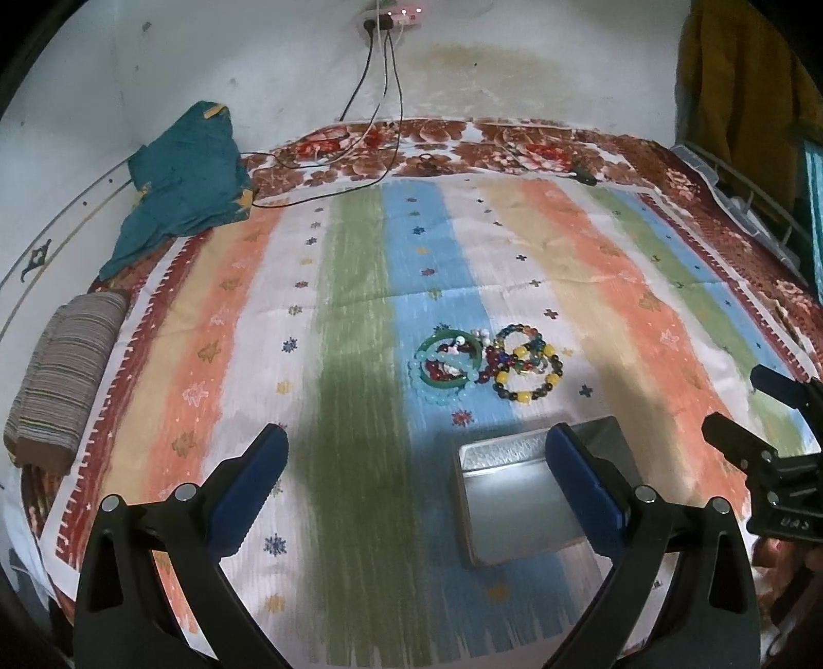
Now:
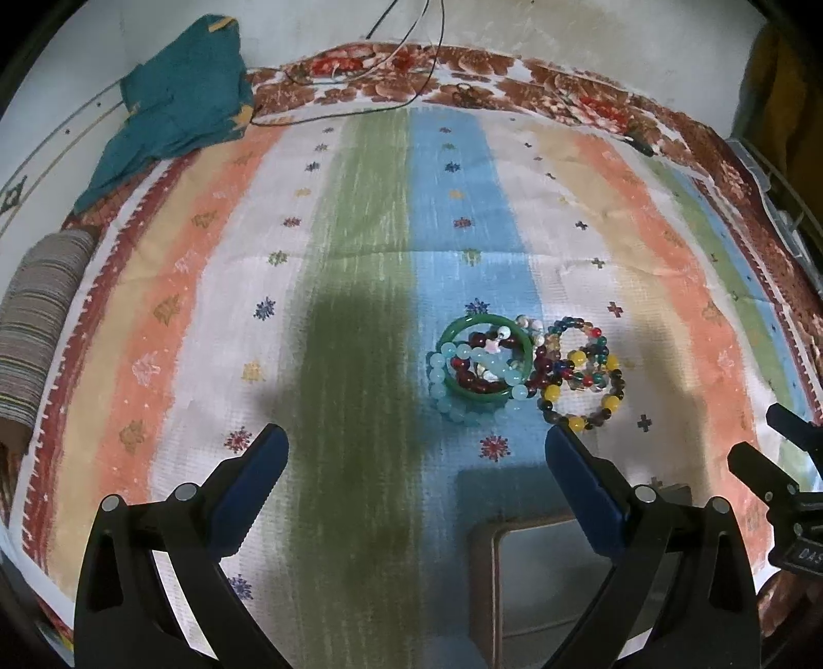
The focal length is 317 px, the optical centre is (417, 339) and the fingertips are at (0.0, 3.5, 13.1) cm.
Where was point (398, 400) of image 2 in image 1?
[389, 393]
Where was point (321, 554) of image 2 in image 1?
[339, 500]
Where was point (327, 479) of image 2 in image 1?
[342, 447]
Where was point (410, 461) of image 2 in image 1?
[400, 431]
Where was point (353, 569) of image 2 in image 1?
[363, 508]
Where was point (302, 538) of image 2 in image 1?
[325, 489]
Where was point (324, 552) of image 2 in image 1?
[342, 499]
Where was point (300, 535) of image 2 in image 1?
[324, 488]
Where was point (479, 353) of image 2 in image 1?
[443, 356]
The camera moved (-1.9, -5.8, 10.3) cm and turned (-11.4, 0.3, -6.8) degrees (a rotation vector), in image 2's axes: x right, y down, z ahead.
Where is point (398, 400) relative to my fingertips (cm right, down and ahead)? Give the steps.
Match in image 1: (389, 393)
Lens distortion: small
Corrected for the turn = (389, 393) rotated by (11.4, -0.3, 6.8) degrees = (385, 326)
Disparity in y = 326 - 400 = -74 px
Pixels from centre = 326 - 339 = -13 px
Depth = (focal length · move down - pixels from centre · move ahead) / disparity = (317 · (-5.8) - (-13) · 10.3) / (-74) = (-1838.6 - (-133.9)) / (-74) = -1704.7 / (-74) = 23.0 cm
Right of the camera = (x - centre x) · depth / focal length = (398 - 417) · 23.0 / 317 = -1.4 cm
Down from the camera = (y - centre y) · depth / focal length = (400 - 339) · 23.0 / 317 = 4.4 cm
Offset = (right, down, depth) - fingertips = (-1.4, 4.4, 23.0) - (0.0, 3.5, 13.1) = (-1.4, 0.9, 9.9) cm
Between the fingers? no
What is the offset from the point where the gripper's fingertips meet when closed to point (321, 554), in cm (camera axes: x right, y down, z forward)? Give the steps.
Match in image 1: (339, 500)
Lens distortion: too large to triangulate
Estimated depth ≈ 16.7 cm
Right of the camera ≈ -6.4 cm
Down from the camera ≈ 14.2 cm
Offset = (right, down, depth) - fingertips = (-6.4, 14.2, 16.7) - (0.0, 3.5, 13.1) = (-6.4, 10.7, 3.6) cm
Between the fingers? no
